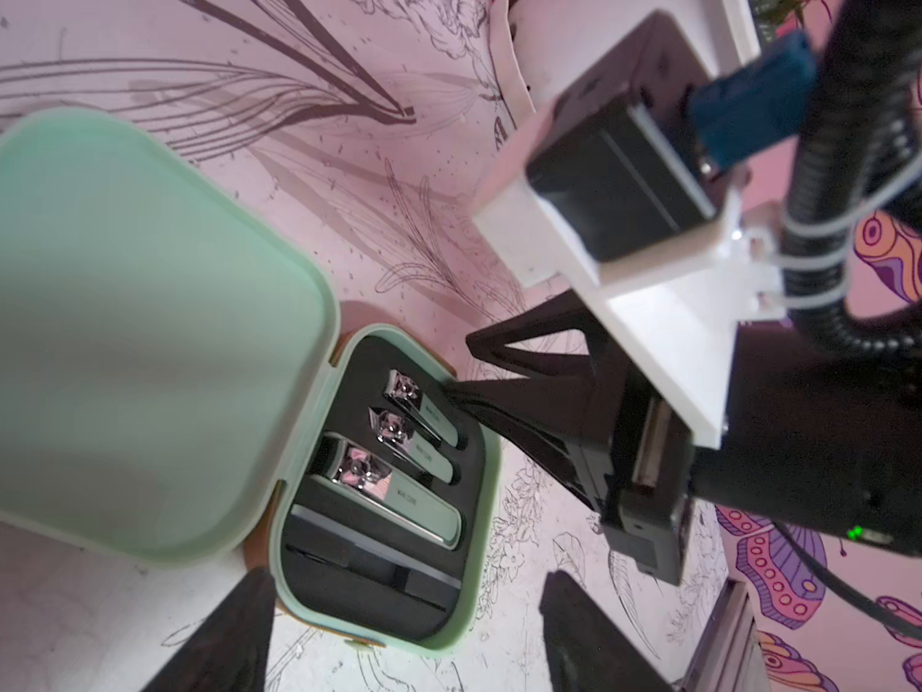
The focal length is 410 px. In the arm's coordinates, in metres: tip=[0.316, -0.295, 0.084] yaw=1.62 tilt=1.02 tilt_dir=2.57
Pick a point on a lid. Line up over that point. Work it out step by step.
Lid: at (91, 332)
Spot straight below the gripper: (295, 566)
Error right in the image ~ -0.063 m
Error up in the image ~ 0.063 m
Image right, in the arm's axes = (cos(yaw), sin(yaw)) = (cos(1.62), sin(1.62)) = (-0.049, 0.999)
Image up, in the arm's axes = (-sin(yaw), cos(yaw)) = (-0.999, -0.049)
Move = error right * image right + error up * image up = -0.063 * (-0.049, 0.999) + 0.063 * (-0.999, -0.049) = (-0.060, -0.066) m
New position = tip + move = (0.316, -0.295) + (-0.060, -0.066) = (0.256, -0.361) m
Distance to move = sqrt((-0.060)**2 + (-0.066)**2) = 0.089 m
Lined up already (within 0.02 m)? 0.089 >= 0.02, so no
